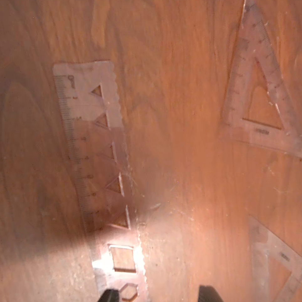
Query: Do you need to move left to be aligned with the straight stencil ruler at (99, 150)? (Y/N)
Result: Y
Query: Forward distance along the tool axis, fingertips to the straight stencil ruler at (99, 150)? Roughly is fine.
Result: 5 centimetres
